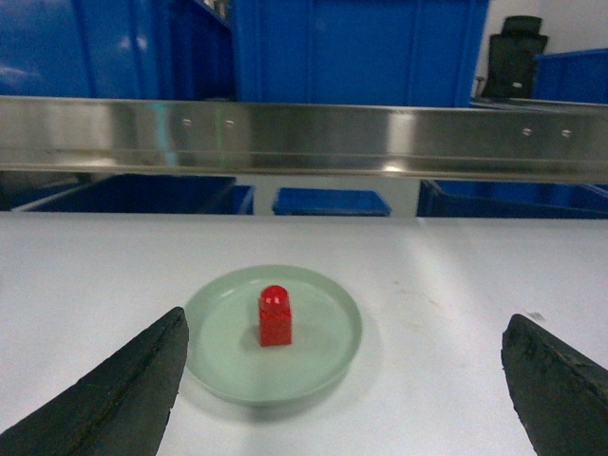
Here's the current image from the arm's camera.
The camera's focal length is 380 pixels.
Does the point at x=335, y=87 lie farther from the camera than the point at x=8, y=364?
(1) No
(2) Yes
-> 2
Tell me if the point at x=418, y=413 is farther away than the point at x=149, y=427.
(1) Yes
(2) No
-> 1
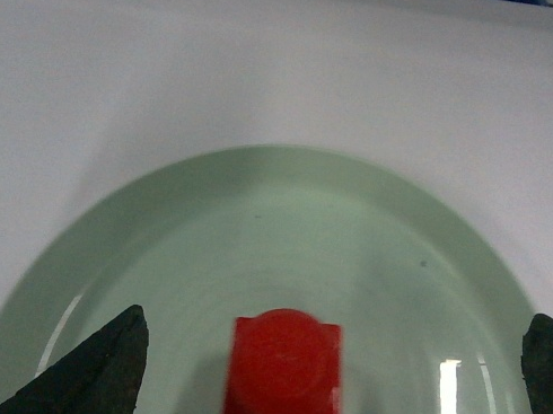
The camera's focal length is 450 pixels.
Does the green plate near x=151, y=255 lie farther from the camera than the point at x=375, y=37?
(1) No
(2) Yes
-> 1
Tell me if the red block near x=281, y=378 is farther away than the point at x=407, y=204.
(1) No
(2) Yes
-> 1
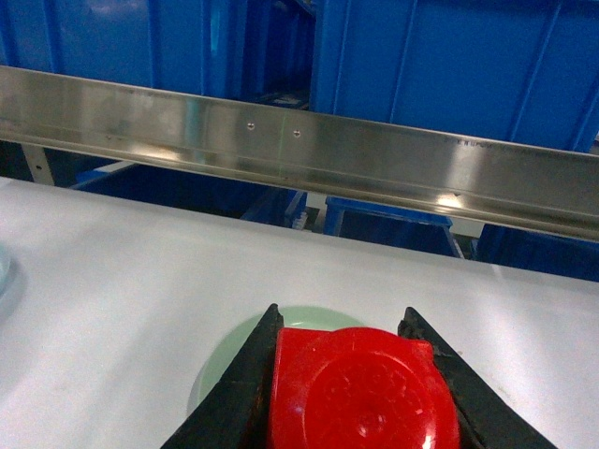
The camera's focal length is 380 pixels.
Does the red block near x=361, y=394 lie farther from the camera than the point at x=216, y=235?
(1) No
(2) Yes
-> 1
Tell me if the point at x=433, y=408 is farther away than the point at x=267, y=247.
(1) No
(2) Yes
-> 1
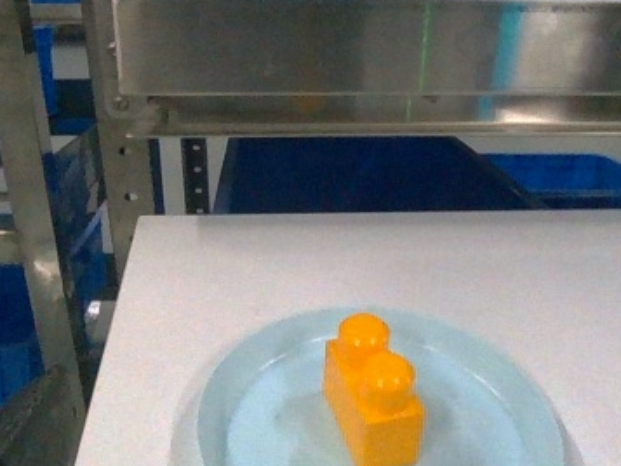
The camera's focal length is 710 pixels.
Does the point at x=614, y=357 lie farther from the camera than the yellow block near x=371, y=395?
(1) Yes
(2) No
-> 1
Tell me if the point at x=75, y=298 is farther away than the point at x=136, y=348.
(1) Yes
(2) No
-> 1
